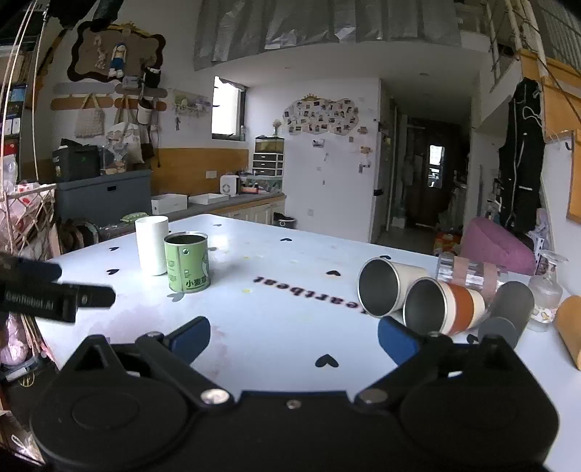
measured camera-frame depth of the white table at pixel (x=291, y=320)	34cm
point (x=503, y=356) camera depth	6cm
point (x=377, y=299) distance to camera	35cm
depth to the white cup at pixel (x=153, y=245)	41cm
